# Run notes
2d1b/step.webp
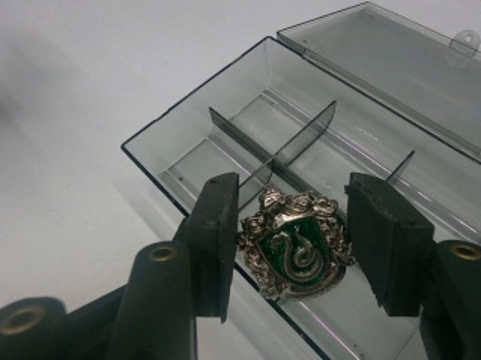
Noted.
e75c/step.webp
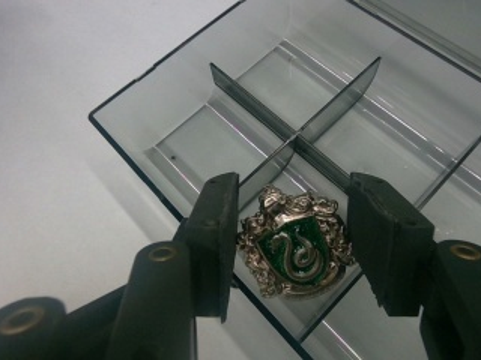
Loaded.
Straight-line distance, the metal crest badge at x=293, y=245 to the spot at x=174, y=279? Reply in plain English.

Straight-line distance, the metal crest badge at x=293, y=245 to the spot at x=174, y=279: 3.8 centimetres.

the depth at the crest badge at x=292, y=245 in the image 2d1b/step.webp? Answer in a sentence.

From the look of it, the crest badge at x=292, y=245 in the image 2d1b/step.webp is 8.7 centimetres from the camera.

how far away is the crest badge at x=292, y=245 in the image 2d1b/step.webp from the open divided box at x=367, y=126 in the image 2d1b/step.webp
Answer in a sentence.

The direct distance between the open divided box at x=367, y=126 in the image 2d1b/step.webp and the crest badge at x=292, y=245 in the image 2d1b/step.webp works out to 16.4 centimetres.

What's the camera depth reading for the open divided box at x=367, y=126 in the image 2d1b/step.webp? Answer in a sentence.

The open divided box at x=367, y=126 in the image 2d1b/step.webp is at a depth of 22.2 centimetres.

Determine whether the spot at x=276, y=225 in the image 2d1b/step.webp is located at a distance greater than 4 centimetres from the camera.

yep

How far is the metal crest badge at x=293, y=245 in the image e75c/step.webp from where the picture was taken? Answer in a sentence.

The camera is separated from the metal crest badge at x=293, y=245 in the image e75c/step.webp by 8.8 centimetres.

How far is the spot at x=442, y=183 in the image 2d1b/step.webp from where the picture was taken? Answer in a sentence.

Seen from the camera, the spot at x=442, y=183 in the image 2d1b/step.webp lies at a depth of 19.4 centimetres.

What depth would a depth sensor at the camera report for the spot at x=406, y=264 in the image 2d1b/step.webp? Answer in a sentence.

The photo places the spot at x=406, y=264 in the image 2d1b/step.webp at a depth of 6.3 centimetres.

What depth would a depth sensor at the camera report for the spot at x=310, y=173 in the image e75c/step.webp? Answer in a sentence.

Looking through the camera, the spot at x=310, y=173 in the image e75c/step.webp is about 15.7 centimetres away.

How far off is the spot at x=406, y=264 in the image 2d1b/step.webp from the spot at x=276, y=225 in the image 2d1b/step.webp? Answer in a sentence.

Measured in 3D, the distance from the spot at x=276, y=225 in the image 2d1b/step.webp to the spot at x=406, y=264 in the image 2d1b/step.webp is 3.4 centimetres.

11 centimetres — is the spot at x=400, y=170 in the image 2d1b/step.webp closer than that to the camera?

nope

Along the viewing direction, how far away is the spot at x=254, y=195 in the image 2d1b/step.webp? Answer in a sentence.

The camera is separated from the spot at x=254, y=195 in the image 2d1b/step.webp by 20.7 centimetres.

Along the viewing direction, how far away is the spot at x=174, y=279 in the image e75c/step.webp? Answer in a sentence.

Measured from the camera, the spot at x=174, y=279 in the image e75c/step.webp is 6.1 centimetres away.

